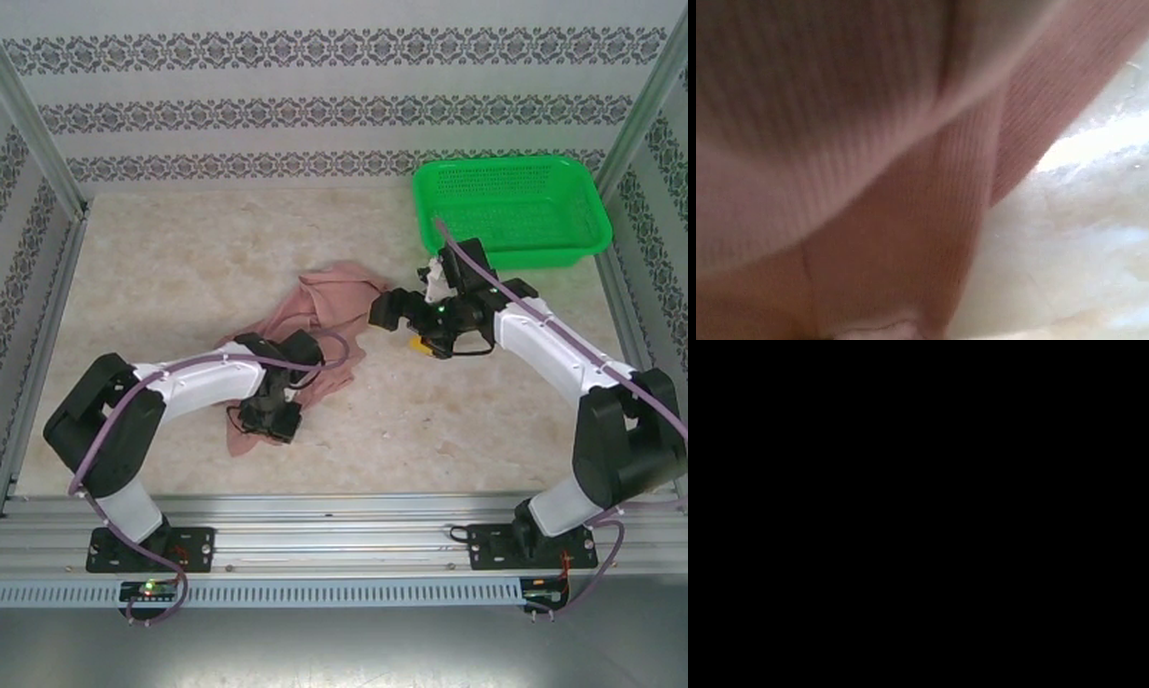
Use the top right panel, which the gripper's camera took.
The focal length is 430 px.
the surface at (1015, 202) z-depth: 8.5cm.
depth of the surface at (1118, 329): 10.1cm.
depth to the surface at (866, 194): 7.8cm.
viewer distance to the surface at (1104, 53): 7.4cm.
range to the surface at (844, 172): 6.9cm.
the surface at (962, 237) z-depth: 8.2cm.
